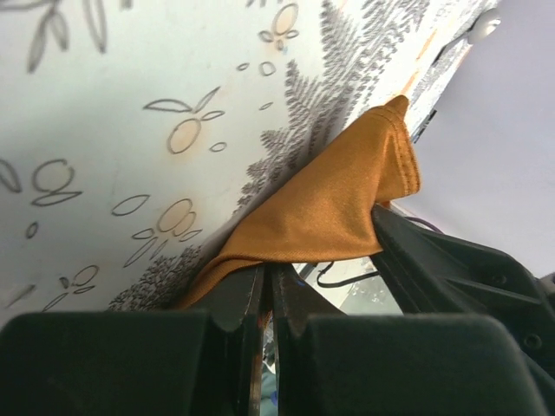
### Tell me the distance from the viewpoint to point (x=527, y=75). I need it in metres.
0.511 metres

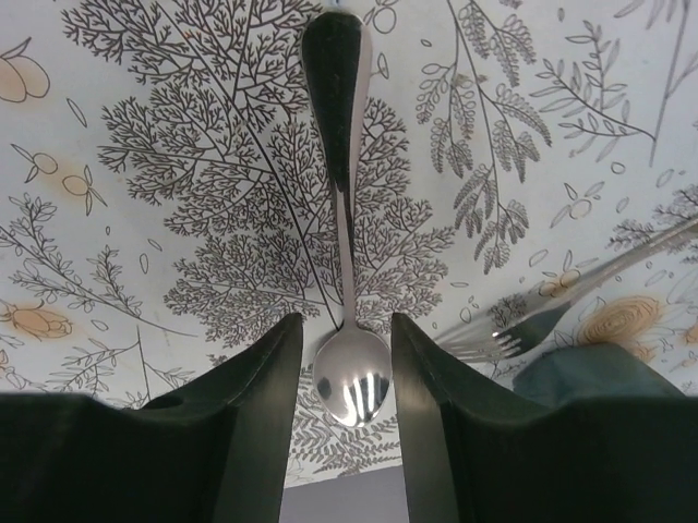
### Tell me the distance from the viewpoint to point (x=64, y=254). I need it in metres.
0.139 metres

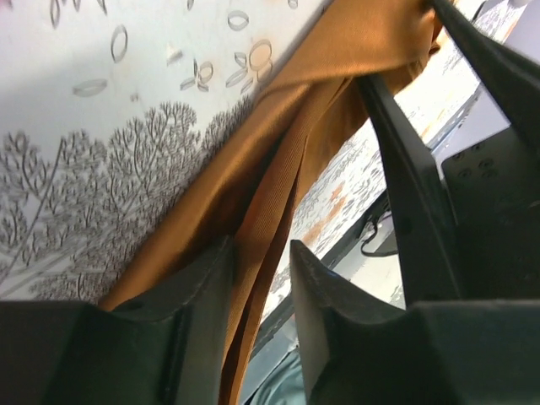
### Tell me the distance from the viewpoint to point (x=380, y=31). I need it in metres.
0.124 metres

